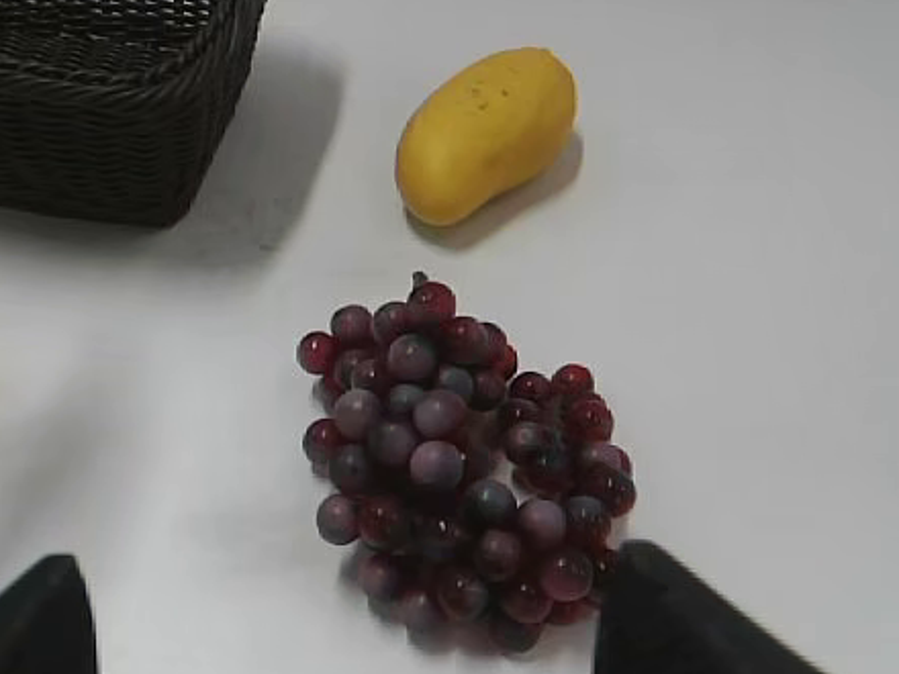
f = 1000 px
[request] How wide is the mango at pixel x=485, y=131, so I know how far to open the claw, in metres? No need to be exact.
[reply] 0.06 m
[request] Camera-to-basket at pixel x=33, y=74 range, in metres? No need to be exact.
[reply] 0.39 m
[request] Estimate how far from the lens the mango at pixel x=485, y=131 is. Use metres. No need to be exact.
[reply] 0.42 m
